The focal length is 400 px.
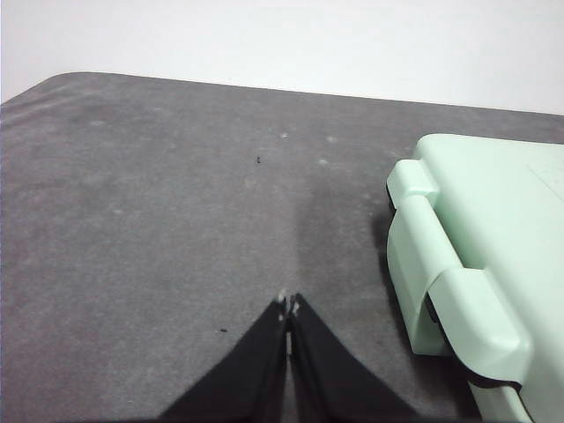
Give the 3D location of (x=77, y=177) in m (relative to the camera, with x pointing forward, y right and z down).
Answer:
(0.394, -0.206, -0.034)

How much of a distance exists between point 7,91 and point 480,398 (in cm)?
82.3

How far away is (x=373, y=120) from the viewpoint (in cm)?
60.2

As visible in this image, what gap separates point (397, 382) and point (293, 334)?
0.163 metres

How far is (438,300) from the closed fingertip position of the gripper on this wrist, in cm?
11.3

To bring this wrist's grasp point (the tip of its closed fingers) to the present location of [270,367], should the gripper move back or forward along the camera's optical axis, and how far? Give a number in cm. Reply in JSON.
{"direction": "back", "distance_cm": 4.0}

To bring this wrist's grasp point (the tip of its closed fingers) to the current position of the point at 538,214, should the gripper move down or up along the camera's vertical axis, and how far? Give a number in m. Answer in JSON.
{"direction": "up", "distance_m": 0.028}

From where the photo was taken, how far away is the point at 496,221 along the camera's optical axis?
0.227 m

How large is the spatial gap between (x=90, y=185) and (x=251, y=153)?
175mm

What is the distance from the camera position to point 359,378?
76 millimetres

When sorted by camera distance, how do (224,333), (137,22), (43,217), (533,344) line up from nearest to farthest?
(533,344), (224,333), (43,217), (137,22)

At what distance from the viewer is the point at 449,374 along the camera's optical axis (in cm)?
24.3

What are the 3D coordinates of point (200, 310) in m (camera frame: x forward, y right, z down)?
(0.268, -0.059, 0.066)

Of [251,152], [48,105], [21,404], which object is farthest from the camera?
[48,105]

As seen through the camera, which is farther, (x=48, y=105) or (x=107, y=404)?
(x=48, y=105)

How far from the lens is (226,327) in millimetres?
259

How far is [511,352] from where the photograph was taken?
0.168m

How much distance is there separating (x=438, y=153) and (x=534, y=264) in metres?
0.126

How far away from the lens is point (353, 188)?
42.5 centimetres

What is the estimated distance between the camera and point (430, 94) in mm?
698

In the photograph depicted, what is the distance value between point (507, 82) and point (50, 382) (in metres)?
0.754

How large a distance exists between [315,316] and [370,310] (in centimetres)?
19.0

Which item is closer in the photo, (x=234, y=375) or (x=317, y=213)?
(x=234, y=375)

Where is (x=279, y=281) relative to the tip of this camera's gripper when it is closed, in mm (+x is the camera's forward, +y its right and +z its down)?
(175, -8, 22)

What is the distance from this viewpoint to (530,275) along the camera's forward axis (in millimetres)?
190

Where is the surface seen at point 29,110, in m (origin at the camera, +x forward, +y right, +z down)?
(0.523, -0.337, -0.132)

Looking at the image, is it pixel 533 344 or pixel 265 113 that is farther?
pixel 265 113
